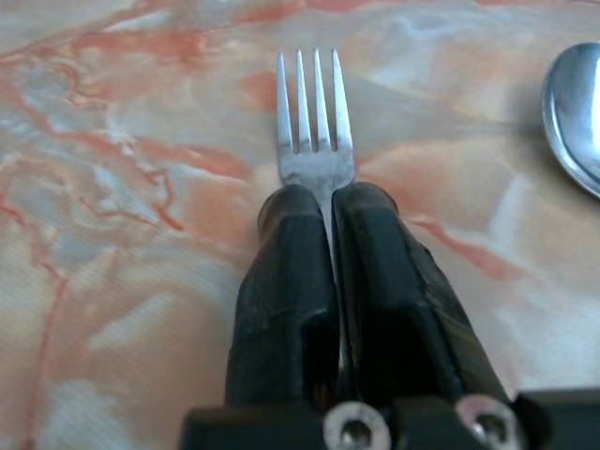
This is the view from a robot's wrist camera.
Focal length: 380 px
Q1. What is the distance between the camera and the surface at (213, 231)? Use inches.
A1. 4.3 in

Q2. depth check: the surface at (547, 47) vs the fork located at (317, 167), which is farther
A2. the surface at (547, 47)

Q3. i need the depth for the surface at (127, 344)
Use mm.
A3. 92 mm

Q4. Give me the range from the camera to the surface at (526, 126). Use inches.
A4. 5.0 in

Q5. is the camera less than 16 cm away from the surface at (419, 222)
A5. yep

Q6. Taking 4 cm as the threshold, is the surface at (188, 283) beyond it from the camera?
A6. yep

